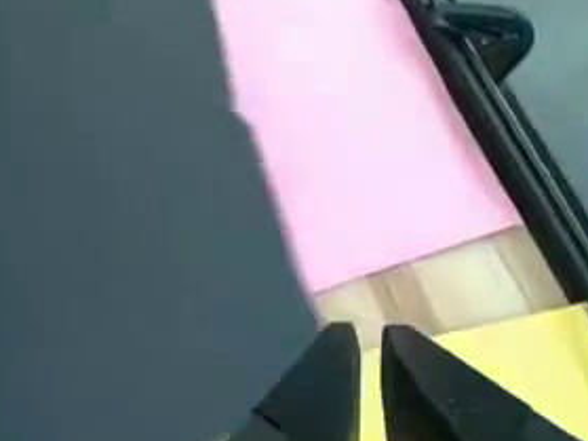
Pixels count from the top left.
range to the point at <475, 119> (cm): 45
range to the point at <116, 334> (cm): 30
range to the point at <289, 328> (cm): 34
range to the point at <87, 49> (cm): 36
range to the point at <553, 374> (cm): 38
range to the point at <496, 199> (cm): 43
